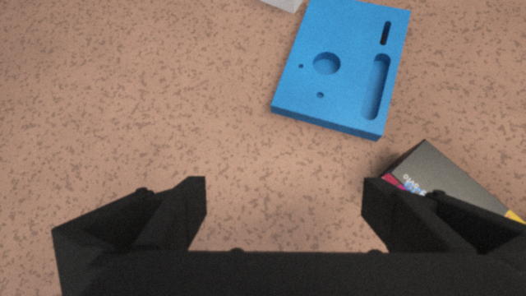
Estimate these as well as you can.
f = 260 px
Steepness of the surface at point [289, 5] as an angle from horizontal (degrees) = 90
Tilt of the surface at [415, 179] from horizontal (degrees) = 0
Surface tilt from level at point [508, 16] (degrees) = 0
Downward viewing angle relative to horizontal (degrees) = 71
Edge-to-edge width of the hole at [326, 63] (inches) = 1
